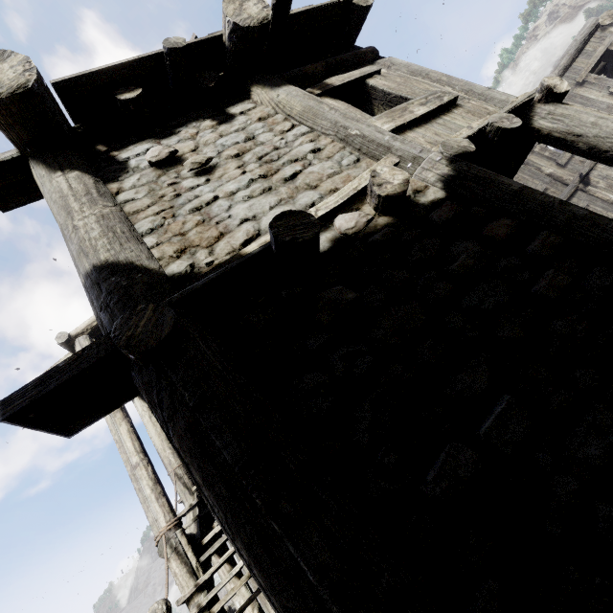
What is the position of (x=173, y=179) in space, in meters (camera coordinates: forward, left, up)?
(2.92, 1.26, 1.21)

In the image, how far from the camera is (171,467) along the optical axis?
26.3ft

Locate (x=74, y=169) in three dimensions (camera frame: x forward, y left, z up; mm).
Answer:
(2791, 2115, 1252)

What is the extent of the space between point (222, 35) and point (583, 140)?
14.2 feet

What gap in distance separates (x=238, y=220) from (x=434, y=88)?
3659 mm

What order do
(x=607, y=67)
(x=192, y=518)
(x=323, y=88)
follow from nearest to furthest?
1. (x=323, y=88)
2. (x=192, y=518)
3. (x=607, y=67)

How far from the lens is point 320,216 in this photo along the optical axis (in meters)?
2.32

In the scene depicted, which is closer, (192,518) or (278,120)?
(278,120)

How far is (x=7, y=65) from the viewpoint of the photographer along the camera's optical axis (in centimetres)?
255

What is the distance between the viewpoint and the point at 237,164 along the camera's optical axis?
3041mm

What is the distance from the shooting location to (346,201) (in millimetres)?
2459

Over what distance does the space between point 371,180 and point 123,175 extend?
2388mm

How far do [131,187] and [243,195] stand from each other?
1.11 meters

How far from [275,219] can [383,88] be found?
3.58 metres

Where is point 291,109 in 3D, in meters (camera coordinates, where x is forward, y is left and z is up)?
(3.52, 0.17, 2.26)

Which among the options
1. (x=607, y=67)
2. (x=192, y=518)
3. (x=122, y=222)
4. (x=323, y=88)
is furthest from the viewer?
(x=607, y=67)

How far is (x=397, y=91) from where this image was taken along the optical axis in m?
4.08

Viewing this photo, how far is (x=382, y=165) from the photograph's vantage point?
8.88 ft

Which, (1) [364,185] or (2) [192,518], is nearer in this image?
(1) [364,185]

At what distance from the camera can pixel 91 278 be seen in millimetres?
2055

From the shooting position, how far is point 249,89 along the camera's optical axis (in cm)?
389

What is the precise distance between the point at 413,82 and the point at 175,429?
16.9 feet

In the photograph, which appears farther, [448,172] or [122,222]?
[448,172]
